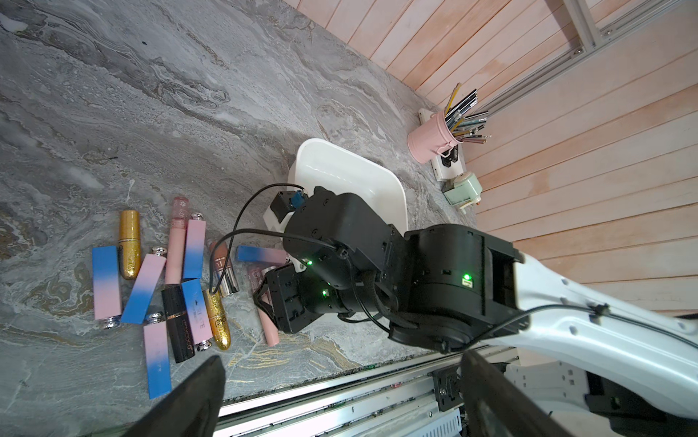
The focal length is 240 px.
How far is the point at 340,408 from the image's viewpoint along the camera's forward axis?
37.4 cm

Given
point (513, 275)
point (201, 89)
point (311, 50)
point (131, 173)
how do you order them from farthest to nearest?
point (311, 50) → point (201, 89) → point (131, 173) → point (513, 275)

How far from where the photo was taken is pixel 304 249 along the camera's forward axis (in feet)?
0.601

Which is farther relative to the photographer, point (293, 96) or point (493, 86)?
point (493, 86)

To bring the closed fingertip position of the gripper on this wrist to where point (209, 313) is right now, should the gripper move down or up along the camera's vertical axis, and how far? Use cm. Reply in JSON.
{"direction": "down", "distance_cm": 5.1}

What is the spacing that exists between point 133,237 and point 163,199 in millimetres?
58

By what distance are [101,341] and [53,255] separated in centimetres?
9.5

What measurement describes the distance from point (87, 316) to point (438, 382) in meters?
0.555

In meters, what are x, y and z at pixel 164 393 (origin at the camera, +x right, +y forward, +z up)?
(-0.185, 0.254, -0.165)

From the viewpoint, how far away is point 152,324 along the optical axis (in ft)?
0.867

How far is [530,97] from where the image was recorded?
30.57 inches

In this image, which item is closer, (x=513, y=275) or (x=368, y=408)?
(x=513, y=275)

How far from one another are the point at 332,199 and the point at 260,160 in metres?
0.257

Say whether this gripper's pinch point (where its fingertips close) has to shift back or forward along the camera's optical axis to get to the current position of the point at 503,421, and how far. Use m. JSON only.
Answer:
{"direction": "back", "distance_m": 0.026}

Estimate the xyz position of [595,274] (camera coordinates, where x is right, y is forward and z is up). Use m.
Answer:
(0.660, 0.635, -0.124)

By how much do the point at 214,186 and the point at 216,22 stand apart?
0.953ft

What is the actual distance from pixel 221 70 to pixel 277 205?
10.77 inches

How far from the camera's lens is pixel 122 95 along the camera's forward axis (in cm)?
31.7

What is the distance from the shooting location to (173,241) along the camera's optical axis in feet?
0.969

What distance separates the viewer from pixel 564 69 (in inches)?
27.80

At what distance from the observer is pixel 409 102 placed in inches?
28.52

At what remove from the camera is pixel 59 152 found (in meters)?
0.269

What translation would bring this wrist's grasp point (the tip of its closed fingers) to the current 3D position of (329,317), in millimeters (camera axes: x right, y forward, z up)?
(-21, 306, -93)

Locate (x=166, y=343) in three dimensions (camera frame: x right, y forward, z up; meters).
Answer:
(-0.192, 0.266, -0.122)

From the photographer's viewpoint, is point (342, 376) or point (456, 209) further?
point (456, 209)

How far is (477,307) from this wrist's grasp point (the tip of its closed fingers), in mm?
114

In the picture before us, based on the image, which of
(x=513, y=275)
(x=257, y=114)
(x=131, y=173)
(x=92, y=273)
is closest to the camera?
(x=513, y=275)
